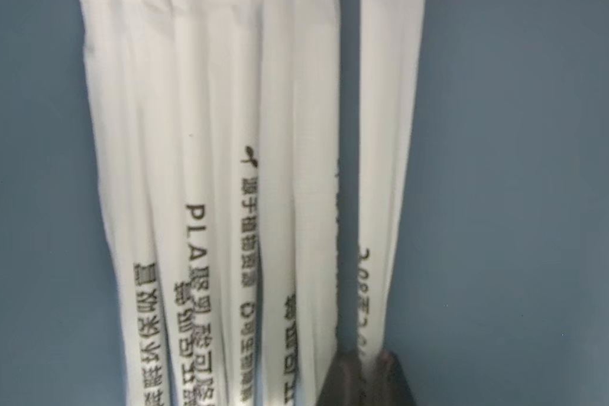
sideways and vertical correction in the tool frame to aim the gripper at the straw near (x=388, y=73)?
5 mm right; 64 mm up
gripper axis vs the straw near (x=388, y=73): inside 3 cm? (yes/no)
No
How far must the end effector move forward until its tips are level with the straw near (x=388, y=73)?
18 mm
